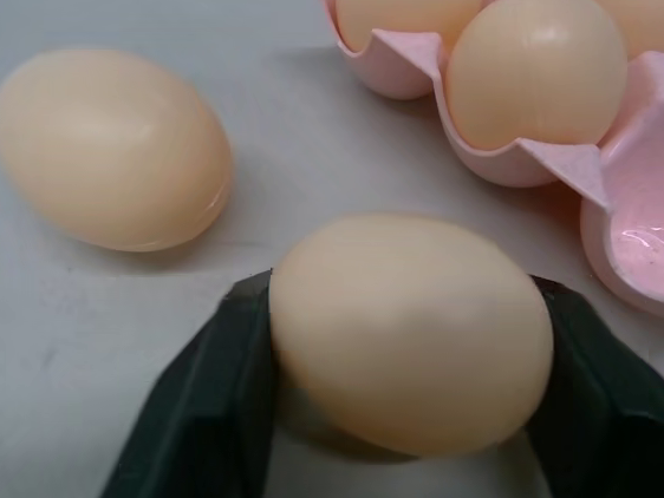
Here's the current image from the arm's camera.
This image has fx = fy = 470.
Question: Roughly how far is pixel [350, 387] from pixel [507, 80] in the actual scene?
A. 33 mm
B. 62 mm
C. 118 mm
D. 223 mm
Answer: B.

Question: the depth at pixel [587, 386]?
A. 62 mm
B. 95 mm
C. 145 mm
D. 222 mm
Answer: A.

Question: Pixel [49, 259] is how far from the camera?
A. 20 mm
B. 34 mm
C. 58 mm
D. 98 mm
Answer: D.

Question: How far away from the viewer does pixel [350, 387] sit?
A. 124 mm
B. 66 mm
Answer: B.

Question: Okay, pixel [586, 381] versus pixel [150, 335]: which one's closer to the camera?
A. pixel [150, 335]
B. pixel [586, 381]
Answer: B.

